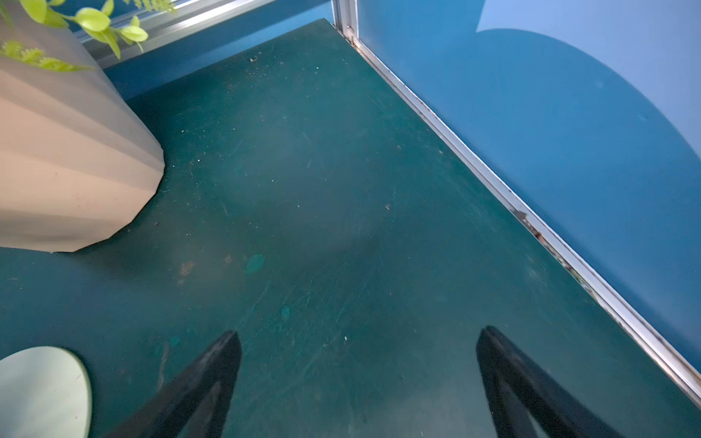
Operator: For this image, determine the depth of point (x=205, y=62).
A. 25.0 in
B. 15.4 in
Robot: B
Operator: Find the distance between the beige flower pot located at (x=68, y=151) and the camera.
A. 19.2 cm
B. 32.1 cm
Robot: A
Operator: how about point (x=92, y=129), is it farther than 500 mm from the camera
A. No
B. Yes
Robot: A
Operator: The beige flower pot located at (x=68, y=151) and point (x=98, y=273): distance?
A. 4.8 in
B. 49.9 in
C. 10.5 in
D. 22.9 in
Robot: A
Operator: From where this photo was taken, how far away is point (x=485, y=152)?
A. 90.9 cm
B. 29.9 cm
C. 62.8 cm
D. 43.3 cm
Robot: B
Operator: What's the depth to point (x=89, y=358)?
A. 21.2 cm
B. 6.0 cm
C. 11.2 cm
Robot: A
